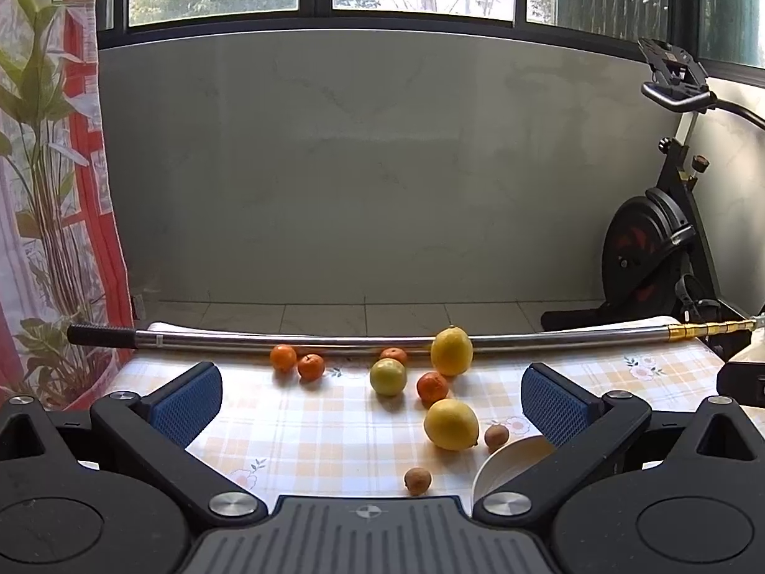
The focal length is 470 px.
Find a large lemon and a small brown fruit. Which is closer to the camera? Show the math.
Large lemon: at (452, 346), depth: about 58.9 cm
Small brown fruit: at (417, 478), depth: about 42.2 cm
Comparison: 42.2 < 58.9
Answer: small brown fruit
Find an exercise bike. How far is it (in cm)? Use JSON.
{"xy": [656, 262], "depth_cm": 123.3}
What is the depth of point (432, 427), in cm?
47.1
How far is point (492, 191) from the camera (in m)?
1.597
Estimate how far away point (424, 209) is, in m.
1.615
